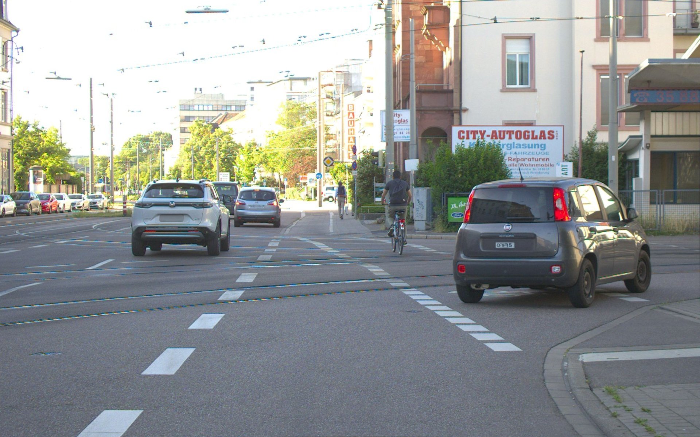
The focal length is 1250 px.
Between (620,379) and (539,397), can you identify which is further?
(620,379)

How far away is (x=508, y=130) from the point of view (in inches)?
1902

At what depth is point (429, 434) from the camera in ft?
24.4

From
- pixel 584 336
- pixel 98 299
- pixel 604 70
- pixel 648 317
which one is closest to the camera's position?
pixel 584 336

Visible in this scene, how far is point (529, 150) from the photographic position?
4817 centimetres

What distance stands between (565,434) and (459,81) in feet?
171

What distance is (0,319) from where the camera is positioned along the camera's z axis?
1368 cm

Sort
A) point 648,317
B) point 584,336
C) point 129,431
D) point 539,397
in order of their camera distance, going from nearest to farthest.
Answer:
point 129,431 < point 539,397 < point 584,336 < point 648,317

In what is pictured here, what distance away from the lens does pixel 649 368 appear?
32.3 feet

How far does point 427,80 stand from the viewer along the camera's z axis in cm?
6086

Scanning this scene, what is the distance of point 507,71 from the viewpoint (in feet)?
182

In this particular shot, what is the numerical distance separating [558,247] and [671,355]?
11.4 feet

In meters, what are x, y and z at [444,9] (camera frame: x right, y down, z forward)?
(4.44, -9.32, 57.20)

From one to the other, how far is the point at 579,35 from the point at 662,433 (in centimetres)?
4973

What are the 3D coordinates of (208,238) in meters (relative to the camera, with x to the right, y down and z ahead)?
(-2.73, 0.48, 24.50)

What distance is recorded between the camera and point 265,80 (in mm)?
79578

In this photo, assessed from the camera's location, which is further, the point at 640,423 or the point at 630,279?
the point at 630,279

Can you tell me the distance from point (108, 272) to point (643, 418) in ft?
50.2

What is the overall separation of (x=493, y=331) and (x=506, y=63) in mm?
44049

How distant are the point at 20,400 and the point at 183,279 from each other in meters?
10.9

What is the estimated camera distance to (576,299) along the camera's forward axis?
14.1 metres

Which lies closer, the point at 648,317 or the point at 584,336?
the point at 584,336

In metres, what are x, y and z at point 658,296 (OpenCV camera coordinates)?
(4.04, 1.07, 16.20)
